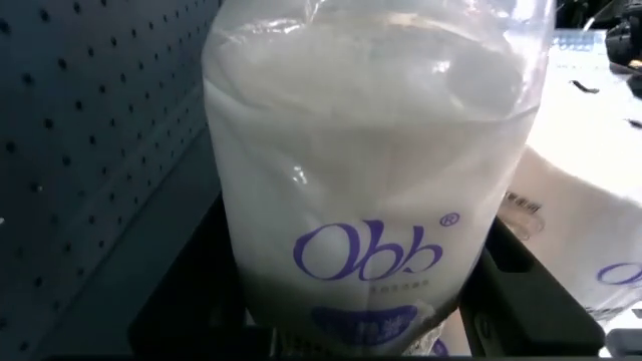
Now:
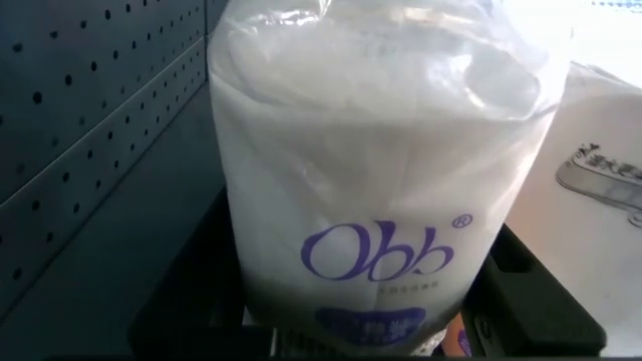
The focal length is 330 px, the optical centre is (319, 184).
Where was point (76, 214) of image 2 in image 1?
[102, 248]
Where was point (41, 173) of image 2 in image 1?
[74, 219]
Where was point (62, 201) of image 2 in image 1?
[90, 239]
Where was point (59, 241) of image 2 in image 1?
[88, 272]
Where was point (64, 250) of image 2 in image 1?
[92, 280]
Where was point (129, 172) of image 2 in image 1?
[145, 210]
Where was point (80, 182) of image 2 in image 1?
[104, 222]
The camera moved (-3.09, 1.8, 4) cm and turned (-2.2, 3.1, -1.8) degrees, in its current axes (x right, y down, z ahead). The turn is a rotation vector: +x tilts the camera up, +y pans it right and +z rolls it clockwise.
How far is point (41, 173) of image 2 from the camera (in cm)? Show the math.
Same point in image 1: (74, 219)
Lens distortion: small
Without the rotation = (74, 219) rotated by (2.2, -3.1, 1.8) degrees = (45, 199)
Shift in y = 199 − 173 = 26 px
Pixels from centre = 199 − 184 = 15 px
Depth = (focal length × move down − pixels from centre × move ahead) ÷ shift = (330 × 1.8 − 15 × 4) ÷ 26 = (594 − 60) ÷ 26 = 534 ÷ 26 = 20.5 cm
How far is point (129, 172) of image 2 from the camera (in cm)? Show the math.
Same point in image 1: (145, 210)
Lens distortion: small
Without the rotation = (145, 210) rotated by (2.2, -3.1, 1.8) degrees = (121, 192)
Shift in y = 192 − 172 = 20 px
Pixels from centre = 192 − 184 = 8 px
Depth = (focal length × move down − pixels from centre × move ahead) ÷ shift = (330 × 1.8 − 8 × 4) ÷ 20 = (594 − 32) ÷ 20 = 562 ÷ 20 = 28.1 cm
